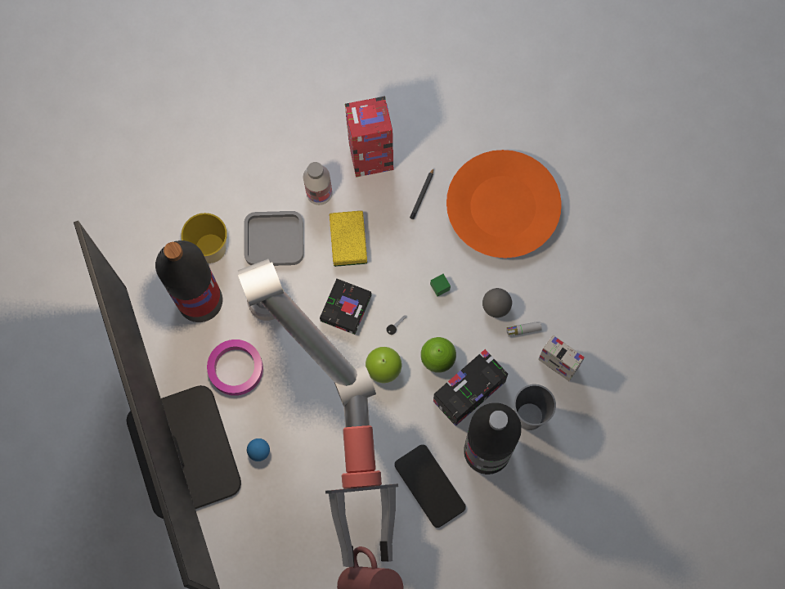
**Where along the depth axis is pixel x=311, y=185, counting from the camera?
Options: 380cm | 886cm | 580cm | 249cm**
249cm

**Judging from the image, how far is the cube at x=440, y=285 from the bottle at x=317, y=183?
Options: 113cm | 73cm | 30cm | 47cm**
30cm

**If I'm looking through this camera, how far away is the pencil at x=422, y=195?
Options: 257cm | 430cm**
257cm

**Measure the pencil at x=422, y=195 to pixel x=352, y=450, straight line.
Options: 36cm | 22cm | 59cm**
59cm

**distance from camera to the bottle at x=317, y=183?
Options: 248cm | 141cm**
248cm

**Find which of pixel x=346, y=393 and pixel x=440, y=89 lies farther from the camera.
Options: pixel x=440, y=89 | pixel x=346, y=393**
pixel x=440, y=89

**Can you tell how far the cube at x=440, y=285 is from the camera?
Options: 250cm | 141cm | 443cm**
250cm

